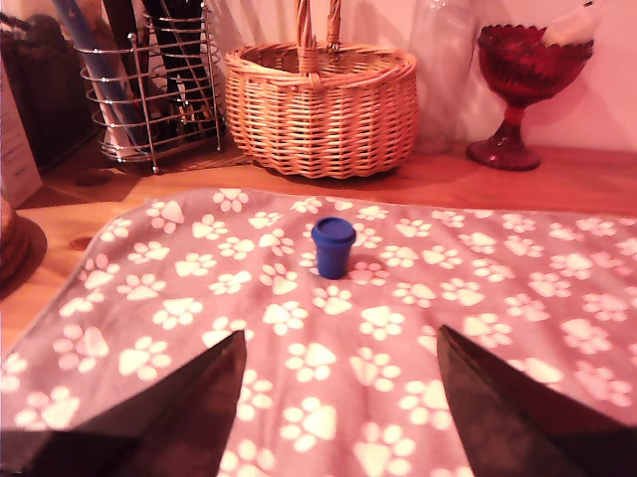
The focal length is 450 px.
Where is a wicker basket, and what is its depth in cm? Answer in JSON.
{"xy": [320, 105], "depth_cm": 44.6}
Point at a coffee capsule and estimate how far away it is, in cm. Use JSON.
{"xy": [332, 245], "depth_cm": 34.0}
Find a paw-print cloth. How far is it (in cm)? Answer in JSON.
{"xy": [399, 299], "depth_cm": 34.4}
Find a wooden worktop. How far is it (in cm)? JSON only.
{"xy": [556, 180], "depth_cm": 54.2}
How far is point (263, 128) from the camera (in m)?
0.482
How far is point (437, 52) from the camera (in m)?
0.554
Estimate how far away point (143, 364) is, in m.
0.286
